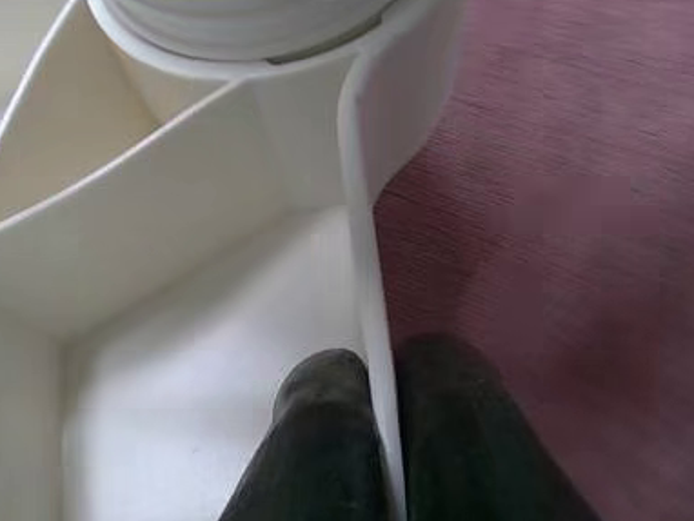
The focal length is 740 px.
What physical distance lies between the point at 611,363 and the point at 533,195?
4.4cm

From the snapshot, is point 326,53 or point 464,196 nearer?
point 326,53

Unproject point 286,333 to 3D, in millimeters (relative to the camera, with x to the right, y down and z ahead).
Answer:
(-11, 14, 139)

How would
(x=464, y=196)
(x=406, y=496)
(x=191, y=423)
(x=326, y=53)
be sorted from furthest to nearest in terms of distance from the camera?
(x=464, y=196) → (x=191, y=423) → (x=326, y=53) → (x=406, y=496)

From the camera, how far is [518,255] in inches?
6.57

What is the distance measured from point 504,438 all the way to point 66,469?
0.10 meters

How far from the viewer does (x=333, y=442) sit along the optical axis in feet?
0.22

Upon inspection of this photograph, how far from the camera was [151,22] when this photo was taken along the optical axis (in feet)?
0.32

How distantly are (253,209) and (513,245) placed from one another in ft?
0.20

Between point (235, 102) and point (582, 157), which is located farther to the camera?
point (582, 157)

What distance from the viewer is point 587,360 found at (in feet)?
0.50

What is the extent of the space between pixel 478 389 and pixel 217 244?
0.271 ft

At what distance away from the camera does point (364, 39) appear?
94 mm

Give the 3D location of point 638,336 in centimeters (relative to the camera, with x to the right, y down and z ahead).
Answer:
(6.0, 1.6, 15.4)

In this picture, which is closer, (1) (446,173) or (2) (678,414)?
(2) (678,414)

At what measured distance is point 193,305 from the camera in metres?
0.15

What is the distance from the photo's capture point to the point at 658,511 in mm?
138

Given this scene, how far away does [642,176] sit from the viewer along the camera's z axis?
0.565 feet

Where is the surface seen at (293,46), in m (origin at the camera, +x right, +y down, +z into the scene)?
(-0.007, -0.027, 0.096)

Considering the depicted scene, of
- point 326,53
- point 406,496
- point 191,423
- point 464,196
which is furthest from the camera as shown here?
point 464,196

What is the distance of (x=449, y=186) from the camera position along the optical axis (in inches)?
7.01

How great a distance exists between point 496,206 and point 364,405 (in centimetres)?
10.9

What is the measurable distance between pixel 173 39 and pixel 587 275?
0.339ft
